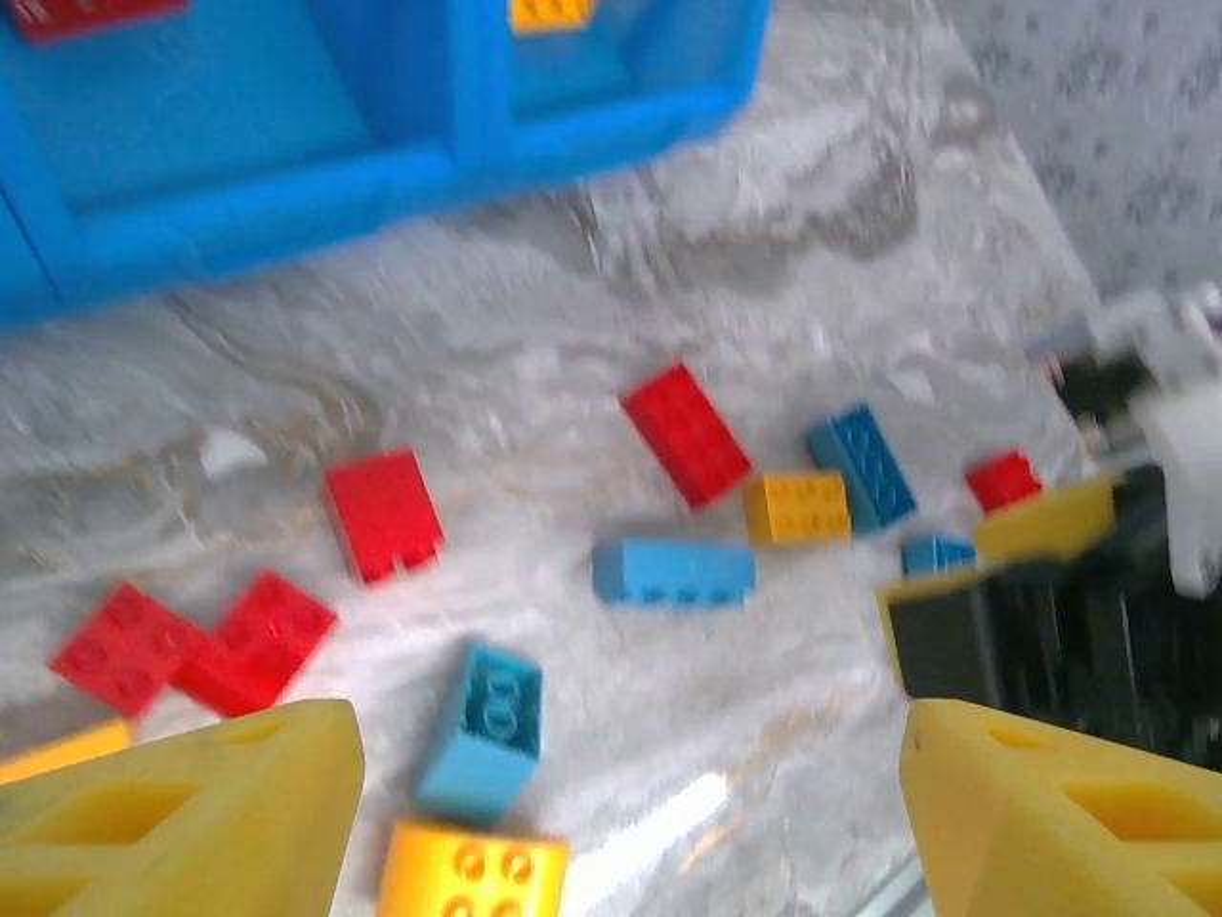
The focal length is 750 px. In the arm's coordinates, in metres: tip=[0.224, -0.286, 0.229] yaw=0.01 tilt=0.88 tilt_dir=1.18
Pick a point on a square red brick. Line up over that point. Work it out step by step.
Square red brick: pixel (384, 512)
Going straight down, the gripper lands at: (386, 731)
Offset right in the image ≈ -0.013 m
Offset up in the image ≈ 0.074 m
Image right, in the arm's axes = (cos(yaw), sin(yaw)) = (cos(0.01), sin(0.01)) = (1.000, 0.010)
Image up, in the arm's axes = (-sin(yaw), cos(yaw)) = (-0.010, 1.000)
Move = offset right · image right + offset up · image up = -0.013 · (1.000, 0.010) + 0.074 · (-0.010, 1.000) = (-0.014, 0.074) m
New position = tip + move = (0.224, -0.286) + (-0.014, 0.074) = (0.210, -0.212) m
Distance to move = √((-0.014)² + 0.074²) = 0.075 m
Lined up already (within 0.02 m)? 0.075 ≥ 0.02, so no
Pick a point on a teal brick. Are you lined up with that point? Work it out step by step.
Teal brick: pixel (482, 726)
Going straight down, the gripper lands at: (386, 731)
Offset right in the image ≈ 0.028 m
Offset up in the image ≈ 0.002 m
Image right, in the arm's axes = (cos(yaw), sin(yaw)) = (cos(0.01), sin(0.01)) = (1.000, 0.010)
Image up, in the arm's axes = (-sin(yaw), cos(yaw)) = (-0.010, 1.000)
Move = offset right · image right + offset up · image up = 0.028 · (1.000, 0.010) + 0.002 · (-0.010, 1.000) = (0.028, 0.002) m
New position = tip + move = (0.224, -0.286) + (0.028, 0.002) = (0.252, -0.284) m
Distance to move = √(0.028² + 0.002²) = 0.028 m
Lined up (within 0.02 m)? 0.028 ≥ 0.02, so no
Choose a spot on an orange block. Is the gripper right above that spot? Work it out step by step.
Orange block: pixel (472, 877)
Going straight down, the gripper lands at: (386, 731)
Offset right in the image ≈ 0.026 m
Offset up in the image ≈ -0.044 m
Image right, in the arm's axes = (cos(yaw), sin(yaw)) = (cos(0.01), sin(0.01)) = (1.000, 0.010)
Image up, in the arm's axes = (-sin(yaw), cos(yaw)) = (-0.010, 1.000)
Move = offset right · image right + offset up · image up = 0.026 · (1.000, 0.010) + (-0.044) · (-0.010, 1.000) = (0.026, -0.044) m
New position = tip + move = (0.224, -0.286) + (0.026, -0.044) = (0.250, -0.330) m
Distance to move = √(0.026² + (-0.044)²) = 0.051 m
Lined up (within 0.02 m)? 0.051 ≥ 0.02, so no
